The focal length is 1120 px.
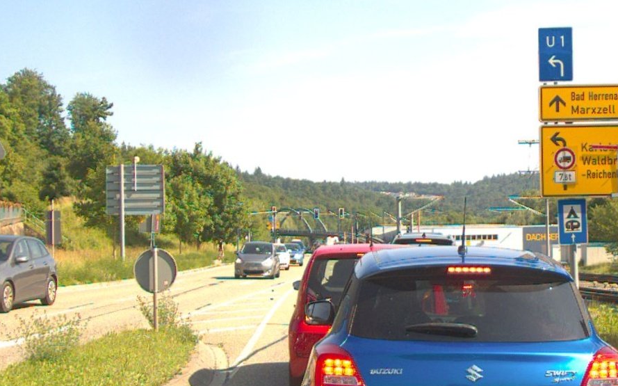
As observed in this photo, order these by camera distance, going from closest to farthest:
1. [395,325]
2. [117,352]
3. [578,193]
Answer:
1. [395,325]
2. [117,352]
3. [578,193]

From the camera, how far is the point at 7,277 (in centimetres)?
2354

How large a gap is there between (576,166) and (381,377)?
1448cm

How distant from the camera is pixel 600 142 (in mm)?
18996

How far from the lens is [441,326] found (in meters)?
6.46

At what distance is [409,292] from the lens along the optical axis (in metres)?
6.44

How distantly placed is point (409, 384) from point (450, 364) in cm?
21

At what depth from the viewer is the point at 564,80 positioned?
754 inches

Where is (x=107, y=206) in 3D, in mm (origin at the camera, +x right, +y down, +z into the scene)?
(-10747, 687, 60725)

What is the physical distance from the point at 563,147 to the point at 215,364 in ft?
26.7

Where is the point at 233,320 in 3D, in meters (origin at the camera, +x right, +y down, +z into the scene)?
(-1.42, 2.30, 21.23)

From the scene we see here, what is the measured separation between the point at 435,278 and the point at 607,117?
14.4 metres

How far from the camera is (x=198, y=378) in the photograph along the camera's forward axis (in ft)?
38.6

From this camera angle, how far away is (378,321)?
21.1ft

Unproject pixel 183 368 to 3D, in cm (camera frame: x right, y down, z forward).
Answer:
(-132, 177, 1187)

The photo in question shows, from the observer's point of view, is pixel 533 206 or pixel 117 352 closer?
pixel 117 352

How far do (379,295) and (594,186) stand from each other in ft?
47.2

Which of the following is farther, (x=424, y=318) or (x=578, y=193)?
(x=578, y=193)

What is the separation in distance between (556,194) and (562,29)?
8.96 feet

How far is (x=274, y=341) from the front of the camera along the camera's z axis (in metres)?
17.2

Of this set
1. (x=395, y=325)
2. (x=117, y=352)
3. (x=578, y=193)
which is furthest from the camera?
(x=578, y=193)

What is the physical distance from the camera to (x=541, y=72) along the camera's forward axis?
63.0 ft
